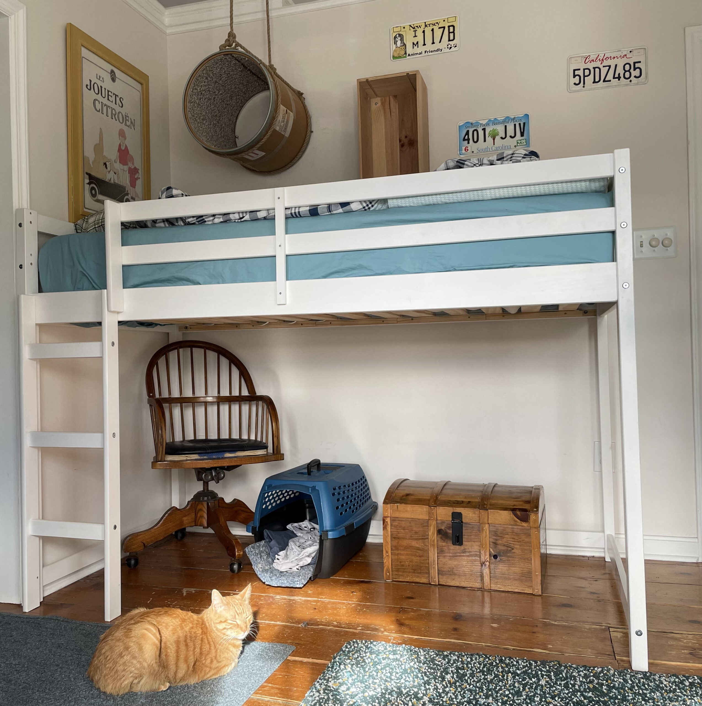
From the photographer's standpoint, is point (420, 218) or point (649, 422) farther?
point (649, 422)

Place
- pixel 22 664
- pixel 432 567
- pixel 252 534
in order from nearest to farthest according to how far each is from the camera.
pixel 22 664
pixel 432 567
pixel 252 534

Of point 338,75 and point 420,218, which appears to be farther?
point 338,75

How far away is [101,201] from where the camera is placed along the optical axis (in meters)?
2.52

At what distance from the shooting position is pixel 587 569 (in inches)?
91.8

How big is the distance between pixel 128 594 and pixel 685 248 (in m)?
2.46

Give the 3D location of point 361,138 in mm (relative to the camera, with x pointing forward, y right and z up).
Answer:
(2680, 47, 941)

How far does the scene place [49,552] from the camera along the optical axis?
221cm

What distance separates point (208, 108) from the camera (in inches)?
106

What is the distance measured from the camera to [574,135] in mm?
2525

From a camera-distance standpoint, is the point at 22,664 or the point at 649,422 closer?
the point at 22,664

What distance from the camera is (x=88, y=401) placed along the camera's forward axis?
2428mm

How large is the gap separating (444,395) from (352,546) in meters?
0.75

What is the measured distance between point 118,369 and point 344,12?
191cm

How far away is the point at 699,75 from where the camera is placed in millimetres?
2377

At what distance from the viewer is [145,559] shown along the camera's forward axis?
254cm

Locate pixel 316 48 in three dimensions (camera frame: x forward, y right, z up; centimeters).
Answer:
(286, -16, 142)

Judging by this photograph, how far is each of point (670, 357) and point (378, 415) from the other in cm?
122

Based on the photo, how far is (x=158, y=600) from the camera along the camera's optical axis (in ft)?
6.86

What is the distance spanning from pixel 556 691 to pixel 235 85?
2604 millimetres

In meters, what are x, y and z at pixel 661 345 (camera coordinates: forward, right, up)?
(2.43, 1.24, 0.03)

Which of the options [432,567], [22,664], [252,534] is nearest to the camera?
[22,664]

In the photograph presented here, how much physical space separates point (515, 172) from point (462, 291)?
356 millimetres
